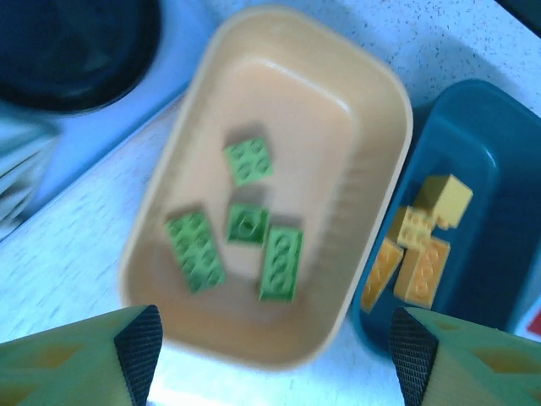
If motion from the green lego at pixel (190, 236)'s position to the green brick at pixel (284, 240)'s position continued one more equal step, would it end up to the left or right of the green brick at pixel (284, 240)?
right
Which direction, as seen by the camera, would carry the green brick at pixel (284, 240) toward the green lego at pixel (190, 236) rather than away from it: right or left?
left
